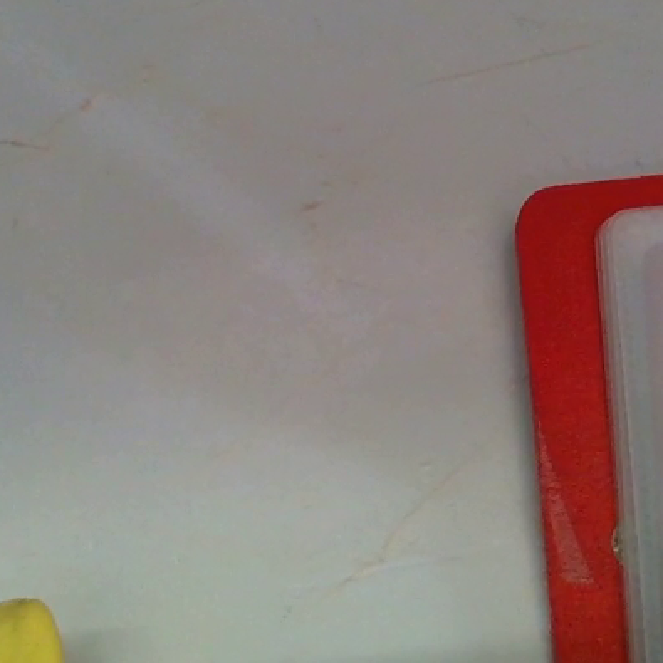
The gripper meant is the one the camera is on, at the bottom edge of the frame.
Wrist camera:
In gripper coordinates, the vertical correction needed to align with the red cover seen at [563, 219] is 0.051 metres up.
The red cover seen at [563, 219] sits 0.068 metres from the gripper's fingertips.
